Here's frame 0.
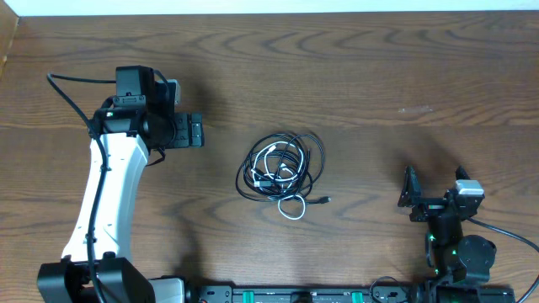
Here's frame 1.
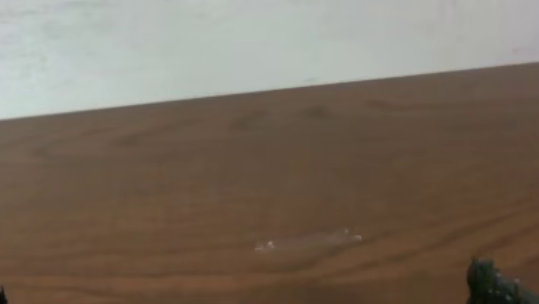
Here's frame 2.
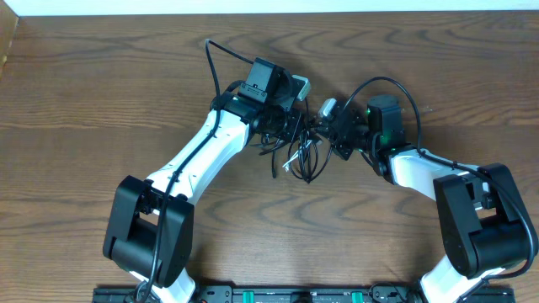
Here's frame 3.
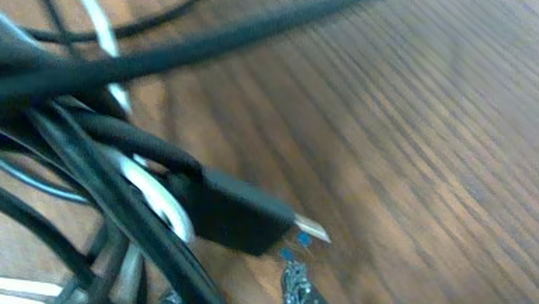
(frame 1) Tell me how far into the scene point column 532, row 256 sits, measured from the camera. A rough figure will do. roughly 0.33 metres
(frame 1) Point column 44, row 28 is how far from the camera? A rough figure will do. roughly 0.55 metres
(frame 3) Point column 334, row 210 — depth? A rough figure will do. roughly 0.17 metres
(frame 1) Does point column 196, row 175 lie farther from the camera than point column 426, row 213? yep
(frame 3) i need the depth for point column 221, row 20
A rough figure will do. roughly 0.22 metres
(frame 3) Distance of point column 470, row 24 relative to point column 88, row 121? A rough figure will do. roughly 0.22 metres
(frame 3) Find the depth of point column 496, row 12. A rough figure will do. roughly 0.24 metres
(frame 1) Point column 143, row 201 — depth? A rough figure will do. roughly 0.42 metres
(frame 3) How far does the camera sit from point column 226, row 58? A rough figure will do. roughly 0.20 metres
